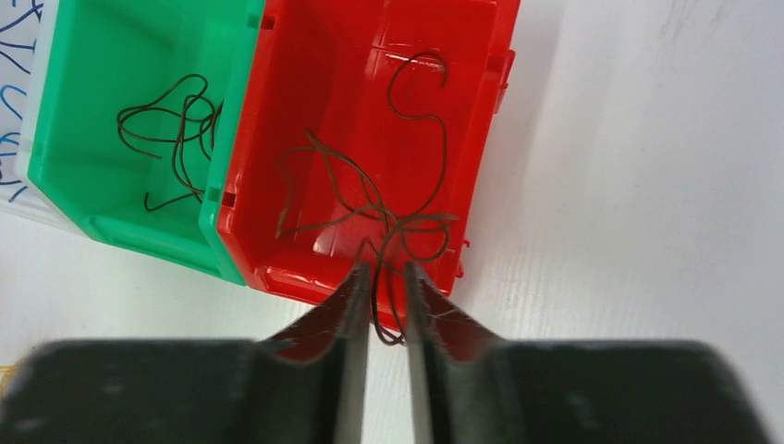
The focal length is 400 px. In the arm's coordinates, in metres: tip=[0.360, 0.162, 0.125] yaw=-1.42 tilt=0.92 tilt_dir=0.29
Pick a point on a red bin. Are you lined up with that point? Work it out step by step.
Red bin: pixel (306, 111)
Going straight down, the gripper lands at: (420, 252)
Error right in the picture ≈ -0.063 m
Error up in the picture ≈ 0.085 m
Picture right, in the arm's axes = (cos(yaw), sin(yaw)) = (cos(-1.42), sin(-1.42)) = (0.150, -0.989)
Picture up, in the arm's axes = (-sin(yaw), cos(yaw)) = (0.989, 0.150)
Move = error right × picture right + error up × picture up = -0.063 × (0.150, -0.989) + 0.085 × (0.989, 0.150) = (0.075, 0.075) m
Goal = tip + move = (0.360, 0.162) + (0.075, 0.075) = (0.435, 0.237) m
Distance to move = √(0.075² + 0.075²) = 0.106 m
Lined up (within 0.02 m)? 0.106 ≥ 0.02, so no
